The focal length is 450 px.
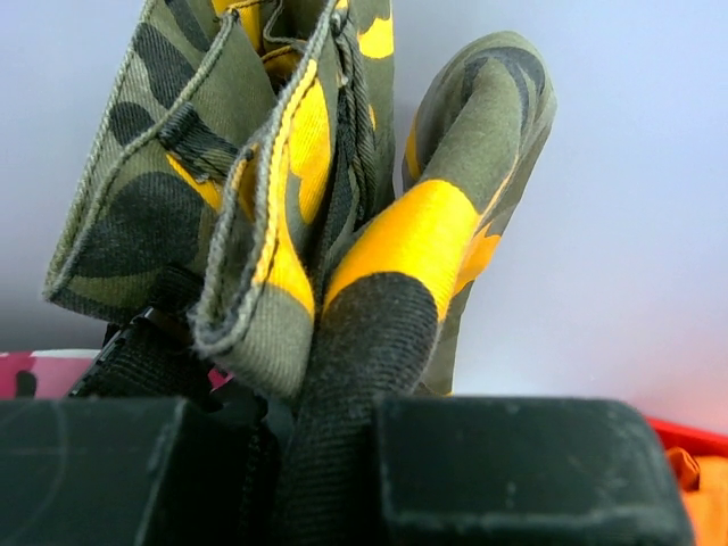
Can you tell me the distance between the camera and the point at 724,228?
0.958 ft

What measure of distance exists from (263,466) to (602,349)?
40.6 centimetres

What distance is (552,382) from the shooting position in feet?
1.38

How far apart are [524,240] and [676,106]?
105 mm

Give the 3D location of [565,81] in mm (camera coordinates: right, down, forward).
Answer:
(103, -96, 217)

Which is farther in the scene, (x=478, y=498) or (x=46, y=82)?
(x=46, y=82)

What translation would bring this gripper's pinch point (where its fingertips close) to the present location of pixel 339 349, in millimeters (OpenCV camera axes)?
(3, -6, -85)

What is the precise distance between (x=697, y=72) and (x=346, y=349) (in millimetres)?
254

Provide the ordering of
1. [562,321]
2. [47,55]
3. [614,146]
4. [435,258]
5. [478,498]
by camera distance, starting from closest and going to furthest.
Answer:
[478,498]
[435,258]
[47,55]
[614,146]
[562,321]

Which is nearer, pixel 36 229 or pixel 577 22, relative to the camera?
pixel 577 22

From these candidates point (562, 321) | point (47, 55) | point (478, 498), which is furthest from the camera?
point (562, 321)

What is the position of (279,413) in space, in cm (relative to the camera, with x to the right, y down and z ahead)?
(-1.2, 2.1, 6.8)

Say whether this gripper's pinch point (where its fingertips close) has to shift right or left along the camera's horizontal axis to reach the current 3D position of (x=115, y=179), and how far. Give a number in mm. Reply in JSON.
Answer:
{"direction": "left", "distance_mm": 40}

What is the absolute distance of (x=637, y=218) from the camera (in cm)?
28.3

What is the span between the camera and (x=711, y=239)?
29.9 cm

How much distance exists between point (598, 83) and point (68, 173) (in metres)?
0.28

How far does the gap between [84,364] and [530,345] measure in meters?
0.34

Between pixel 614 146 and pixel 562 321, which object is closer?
pixel 614 146

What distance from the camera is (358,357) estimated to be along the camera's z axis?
63 millimetres

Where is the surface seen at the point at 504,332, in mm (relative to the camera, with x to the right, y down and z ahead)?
(121, 45, 361)

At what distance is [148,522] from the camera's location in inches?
1.18

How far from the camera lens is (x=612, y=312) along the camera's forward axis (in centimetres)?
35.1

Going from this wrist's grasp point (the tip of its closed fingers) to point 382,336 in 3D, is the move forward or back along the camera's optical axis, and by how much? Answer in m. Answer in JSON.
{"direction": "back", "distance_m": 0.085}

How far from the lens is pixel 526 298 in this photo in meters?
0.33

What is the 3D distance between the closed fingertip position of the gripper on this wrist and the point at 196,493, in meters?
0.11

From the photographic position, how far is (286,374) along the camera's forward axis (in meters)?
0.06

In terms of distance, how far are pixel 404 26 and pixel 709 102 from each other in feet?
0.55
